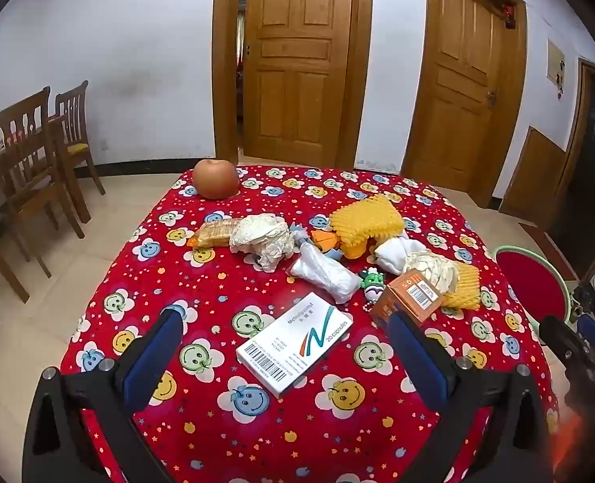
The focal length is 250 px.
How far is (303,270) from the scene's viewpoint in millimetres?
245

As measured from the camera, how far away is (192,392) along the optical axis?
15.0cm

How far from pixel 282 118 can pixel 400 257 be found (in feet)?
5.723

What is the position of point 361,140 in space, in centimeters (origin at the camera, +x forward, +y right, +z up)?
(149.8, 43.3, 66.9)

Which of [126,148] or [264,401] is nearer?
[264,401]

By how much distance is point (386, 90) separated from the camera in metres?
1.258

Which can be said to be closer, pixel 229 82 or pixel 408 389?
pixel 408 389

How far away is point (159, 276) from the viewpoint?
23.8 centimetres

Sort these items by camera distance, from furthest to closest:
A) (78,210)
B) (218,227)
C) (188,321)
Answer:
(78,210) → (218,227) → (188,321)

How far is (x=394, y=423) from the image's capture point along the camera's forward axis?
0.139 metres

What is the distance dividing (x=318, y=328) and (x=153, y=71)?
1.880 m

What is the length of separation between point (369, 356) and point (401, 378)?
0.036 m

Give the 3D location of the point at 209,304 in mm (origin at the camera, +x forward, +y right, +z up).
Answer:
(220, -85, -61)

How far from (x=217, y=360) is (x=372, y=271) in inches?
7.14

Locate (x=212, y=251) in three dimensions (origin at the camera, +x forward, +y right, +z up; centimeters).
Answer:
(27.8, -10.0, -1.1)

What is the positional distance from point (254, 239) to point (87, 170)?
247.5 cm

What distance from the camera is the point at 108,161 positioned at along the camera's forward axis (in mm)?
1608

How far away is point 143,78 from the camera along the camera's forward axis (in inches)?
47.03

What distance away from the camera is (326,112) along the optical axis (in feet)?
5.196

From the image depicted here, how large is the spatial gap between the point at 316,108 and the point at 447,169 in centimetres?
121.7

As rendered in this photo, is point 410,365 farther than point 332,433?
No

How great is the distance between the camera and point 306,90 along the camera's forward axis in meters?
1.519

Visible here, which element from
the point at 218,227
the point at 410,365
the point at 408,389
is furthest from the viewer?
the point at 218,227
